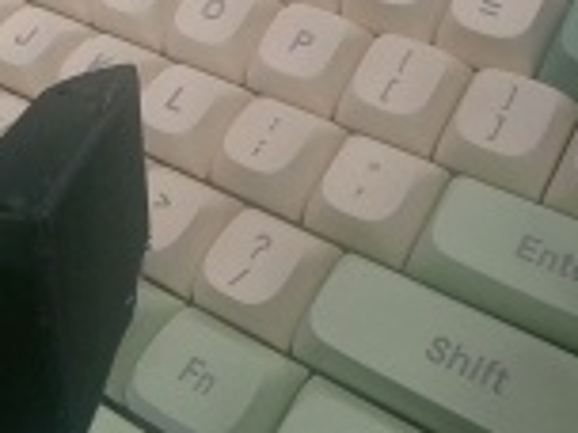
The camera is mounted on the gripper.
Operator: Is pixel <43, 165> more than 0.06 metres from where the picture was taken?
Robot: yes
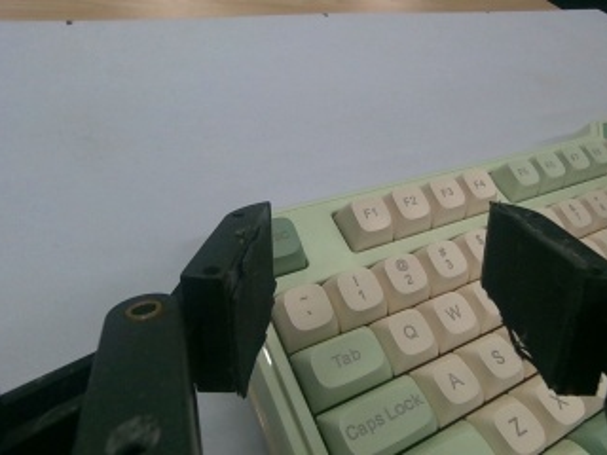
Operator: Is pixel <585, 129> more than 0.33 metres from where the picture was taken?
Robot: no
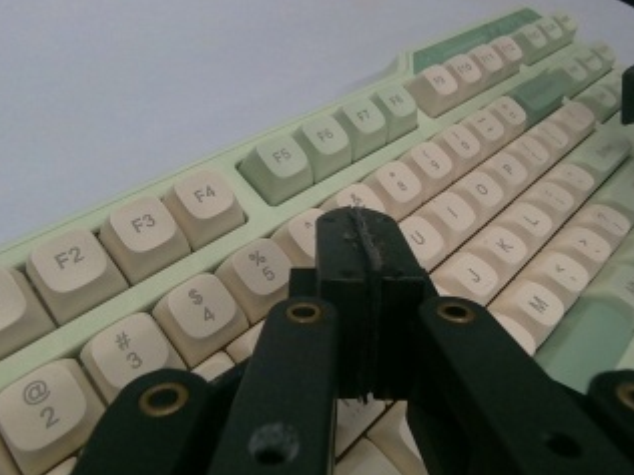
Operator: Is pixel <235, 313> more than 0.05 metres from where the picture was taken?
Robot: yes
